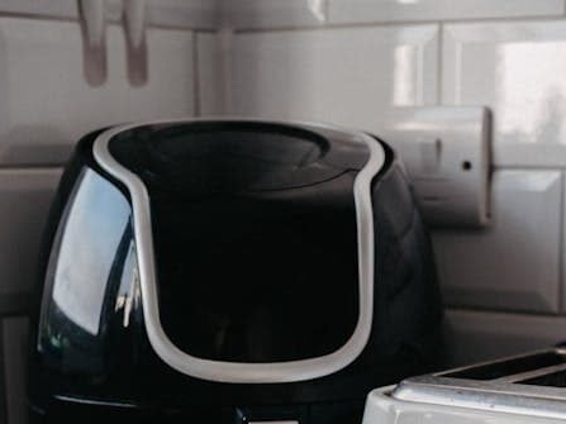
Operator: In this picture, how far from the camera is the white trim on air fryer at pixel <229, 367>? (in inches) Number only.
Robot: 51.1
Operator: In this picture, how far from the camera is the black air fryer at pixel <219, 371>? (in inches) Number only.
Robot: 51.0
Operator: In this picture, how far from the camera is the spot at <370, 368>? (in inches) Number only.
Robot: 52.3
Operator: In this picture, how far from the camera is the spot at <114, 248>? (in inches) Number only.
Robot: 52.0
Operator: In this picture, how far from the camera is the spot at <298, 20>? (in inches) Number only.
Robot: 62.6
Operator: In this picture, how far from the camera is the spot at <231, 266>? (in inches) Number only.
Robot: 51.4
